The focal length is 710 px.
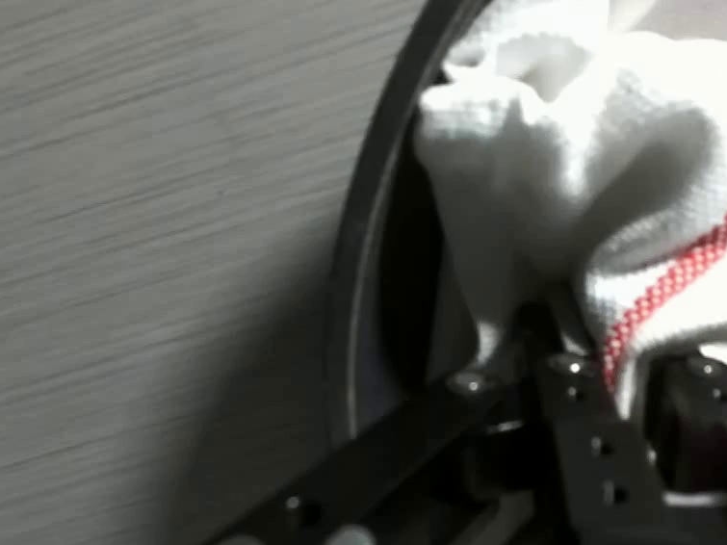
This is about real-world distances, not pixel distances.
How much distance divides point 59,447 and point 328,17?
14.9 cm

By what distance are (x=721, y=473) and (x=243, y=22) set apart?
14.4 cm

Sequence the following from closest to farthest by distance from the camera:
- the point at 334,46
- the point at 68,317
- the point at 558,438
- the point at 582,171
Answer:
the point at 558,438, the point at 582,171, the point at 334,46, the point at 68,317

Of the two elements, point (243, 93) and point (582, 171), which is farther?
point (243, 93)

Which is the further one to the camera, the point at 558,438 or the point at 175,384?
the point at 175,384

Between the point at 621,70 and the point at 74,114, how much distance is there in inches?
5.37

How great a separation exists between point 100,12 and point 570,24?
0.114m

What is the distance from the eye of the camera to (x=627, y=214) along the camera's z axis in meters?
0.126

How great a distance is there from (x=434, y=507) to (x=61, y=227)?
0.140 meters

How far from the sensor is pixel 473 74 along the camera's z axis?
0.134m

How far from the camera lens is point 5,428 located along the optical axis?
0.225 metres

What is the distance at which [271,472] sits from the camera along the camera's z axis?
0.219m

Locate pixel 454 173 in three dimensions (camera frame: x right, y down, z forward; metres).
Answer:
(0.018, -0.019, 0.137)

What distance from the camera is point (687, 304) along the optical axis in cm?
12.2

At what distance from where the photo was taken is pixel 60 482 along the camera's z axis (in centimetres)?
23.0

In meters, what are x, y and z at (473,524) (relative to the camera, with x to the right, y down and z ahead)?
(0.019, 0.043, 0.119)

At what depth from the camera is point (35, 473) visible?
23.0 centimetres

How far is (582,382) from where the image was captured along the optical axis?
0.387 ft

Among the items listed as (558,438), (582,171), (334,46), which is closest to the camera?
(558,438)

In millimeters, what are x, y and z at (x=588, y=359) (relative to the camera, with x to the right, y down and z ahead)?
(41, 16, 126)

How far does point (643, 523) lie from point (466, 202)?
7.5 cm

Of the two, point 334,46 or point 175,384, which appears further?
point 175,384

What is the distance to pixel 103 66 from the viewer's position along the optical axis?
18.5 centimetres
